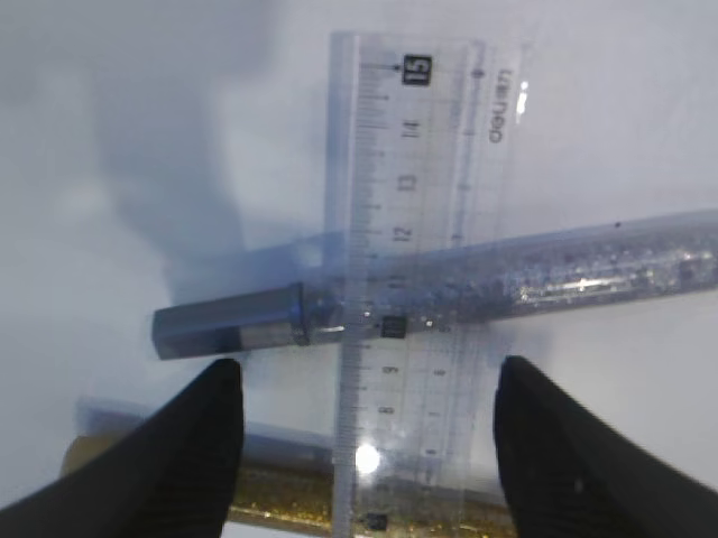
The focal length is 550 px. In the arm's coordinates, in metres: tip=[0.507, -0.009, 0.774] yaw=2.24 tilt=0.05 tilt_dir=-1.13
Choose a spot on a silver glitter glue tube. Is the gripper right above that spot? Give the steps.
Silver glitter glue tube: at (561, 270)
Where the gripper would land: (370, 379)
Gap right in the image ≈ 0.039 m
Gap up in the image ≈ 0.029 m
Image right, in the arm's axes = (cos(yaw), sin(yaw)) = (cos(2.24), sin(2.24)) = (-0.620, 0.784)
Image up, in the arm's axes = (-sin(yaw), cos(yaw)) = (-0.784, -0.620)
Move = gap right * image right + gap up * image up = 0.039 * (-0.620, 0.784) + 0.029 * (-0.784, -0.620) = (-0.047, 0.013) m
New position = tip + move = (0.507, -0.009) + (-0.047, 0.013) = (0.460, 0.004) m
Distance to move = sqrt((-0.047)^2 + 0.013^2) = 0.049 m
Lined up (within 0.02 m)? 0.049 >= 0.02, so no
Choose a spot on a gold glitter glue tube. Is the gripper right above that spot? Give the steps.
Gold glitter glue tube: at (279, 498)
Where the gripper would land: (370, 379)
Gap right in the image ≈ -0.022 m
Gap up in the image ≈ -0.029 m
Image right, in the arm's axes = (cos(yaw), sin(yaw)) = (cos(2.24), sin(2.24)) = (-0.620, 0.784)
Image up, in the arm's axes = (-sin(yaw), cos(yaw)) = (-0.784, -0.620)
Move = gap right * image right + gap up * image up = -0.022 * (-0.620, 0.784) + (-0.029) * (-0.784, -0.620) = (0.036, 0.001) m
New position = tip + move = (0.507, -0.009) + (0.036, 0.001) = (0.543, -0.008) m
Distance to move = sqrt(0.036^2 + 0.001^2) = 0.036 m
Lined up (within 0.02 m)? 0.036 >= 0.02, so no
